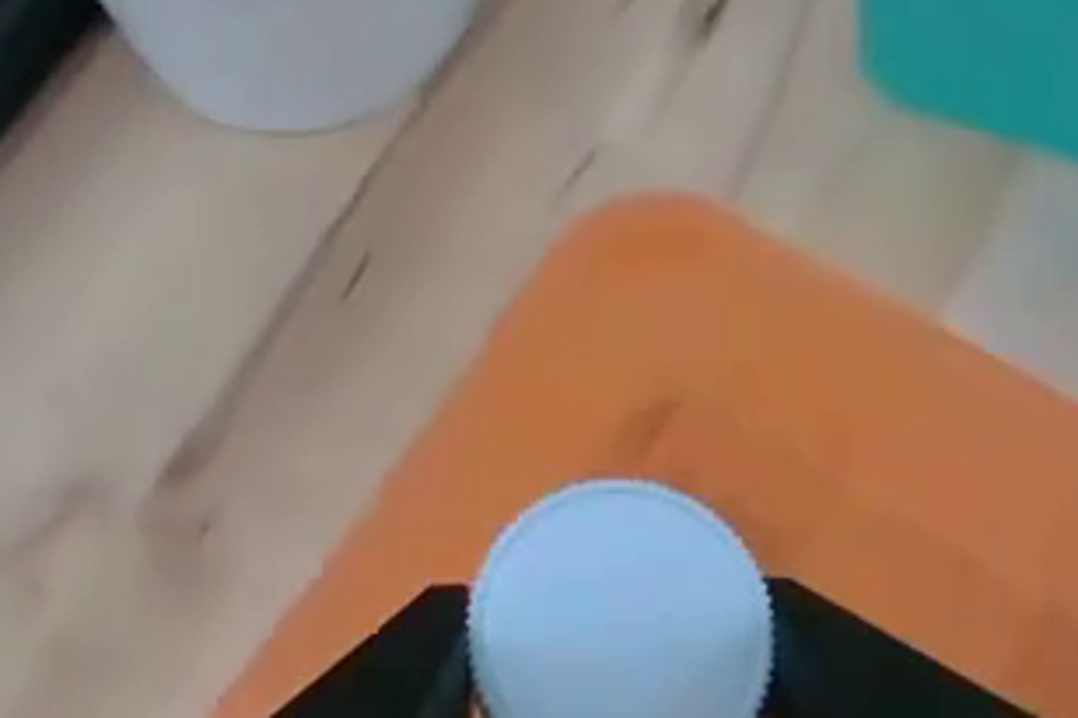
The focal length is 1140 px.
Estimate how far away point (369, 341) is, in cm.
26.2
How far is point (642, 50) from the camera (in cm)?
27.3
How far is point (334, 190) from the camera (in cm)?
27.6
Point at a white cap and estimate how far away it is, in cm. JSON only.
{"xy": [617, 604], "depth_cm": 9.3}
